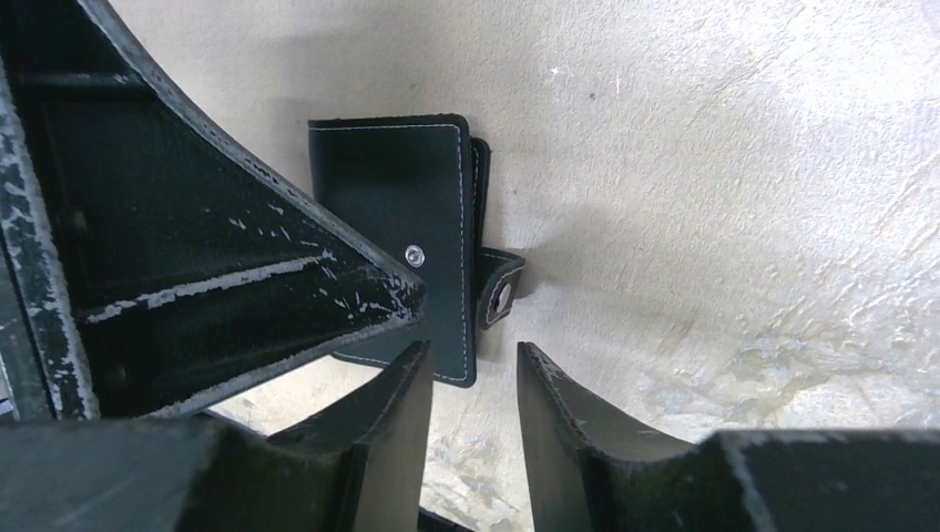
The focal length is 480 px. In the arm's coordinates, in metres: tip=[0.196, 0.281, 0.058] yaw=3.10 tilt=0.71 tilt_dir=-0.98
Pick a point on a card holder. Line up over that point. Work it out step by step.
Card holder: pixel (399, 169)
Where the gripper would land: (528, 312)
Offset right in the picture ≈ -0.044 m
Offset up in the picture ≈ 0.054 m
Picture right, in the arm's axes = (cos(yaw), sin(yaw)) = (cos(3.10), sin(3.10)) = (-0.999, 0.042)
Picture up, in the arm's axes = (-sin(yaw), cos(yaw)) = (-0.042, -0.999)
Move = offset right · picture right + offset up · picture up = -0.044 · (-0.999, 0.042) + 0.054 · (-0.042, -0.999) = (0.042, -0.056) m
Target = tip + move = (0.196, 0.281) + (0.042, -0.056) = (0.238, 0.225) m
Length of the move = √(0.042² + (-0.056)²) = 0.070 m
Lined up before the move (within 0.02 m)? 0.070 ≥ 0.02, so no
